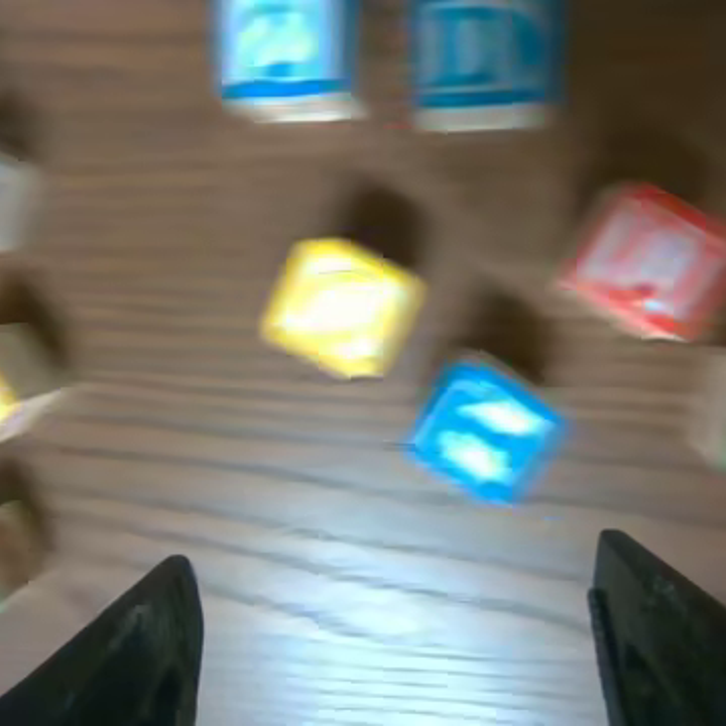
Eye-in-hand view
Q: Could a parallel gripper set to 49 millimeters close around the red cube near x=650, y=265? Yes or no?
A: Yes
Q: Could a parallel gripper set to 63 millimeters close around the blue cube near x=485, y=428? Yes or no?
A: Yes
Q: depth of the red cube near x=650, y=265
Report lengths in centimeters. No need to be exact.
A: Roughly 16 centimeters.
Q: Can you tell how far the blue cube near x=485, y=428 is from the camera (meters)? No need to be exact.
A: I'd say 0.17 meters.
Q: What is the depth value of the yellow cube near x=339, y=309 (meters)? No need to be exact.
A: It's 0.18 meters away.
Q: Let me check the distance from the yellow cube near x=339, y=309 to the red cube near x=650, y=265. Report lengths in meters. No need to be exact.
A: My estimate is 0.08 meters.
